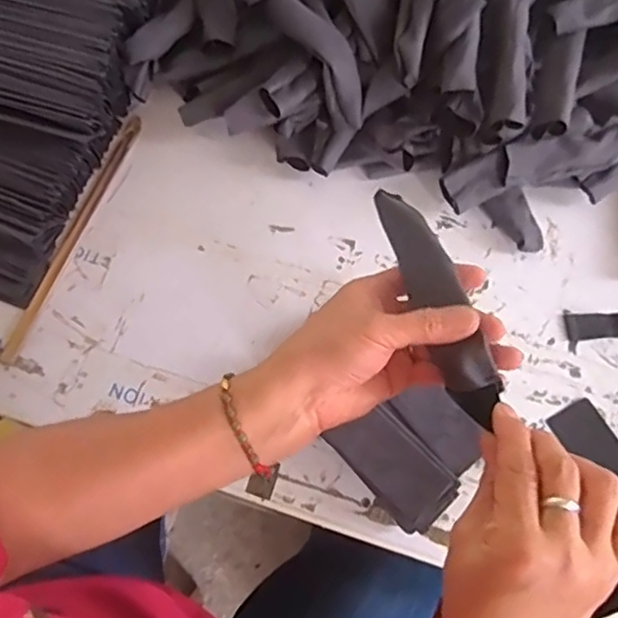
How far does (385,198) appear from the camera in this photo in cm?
43.1

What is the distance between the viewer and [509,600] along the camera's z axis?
0.319m

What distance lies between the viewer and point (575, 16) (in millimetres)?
632

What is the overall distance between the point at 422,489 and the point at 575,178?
0.336 meters

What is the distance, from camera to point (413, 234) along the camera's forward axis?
41.7 centimetres

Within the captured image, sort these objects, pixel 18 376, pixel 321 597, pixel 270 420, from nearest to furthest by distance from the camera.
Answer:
pixel 270 420
pixel 18 376
pixel 321 597

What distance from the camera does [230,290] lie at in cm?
59.3

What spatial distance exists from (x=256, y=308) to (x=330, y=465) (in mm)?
157

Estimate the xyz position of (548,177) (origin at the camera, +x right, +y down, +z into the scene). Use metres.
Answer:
(0.224, -0.124, 0.619)

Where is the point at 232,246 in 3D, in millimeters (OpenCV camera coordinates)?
(-74, -60, 605)

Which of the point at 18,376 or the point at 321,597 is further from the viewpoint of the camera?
the point at 321,597

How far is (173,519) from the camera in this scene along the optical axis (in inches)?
48.21

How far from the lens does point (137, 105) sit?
25.11 inches

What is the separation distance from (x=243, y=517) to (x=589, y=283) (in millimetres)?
850

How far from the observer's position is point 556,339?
600 millimetres

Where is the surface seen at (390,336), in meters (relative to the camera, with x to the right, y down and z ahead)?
(0.046, 0.016, 0.376)

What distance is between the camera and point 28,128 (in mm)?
565

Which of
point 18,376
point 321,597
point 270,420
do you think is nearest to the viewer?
point 270,420

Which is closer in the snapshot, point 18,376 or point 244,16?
point 18,376

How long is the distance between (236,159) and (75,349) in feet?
0.779

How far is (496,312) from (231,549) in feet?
2.781

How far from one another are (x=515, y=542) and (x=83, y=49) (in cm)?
51.1

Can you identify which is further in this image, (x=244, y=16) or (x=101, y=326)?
(x=244, y=16)
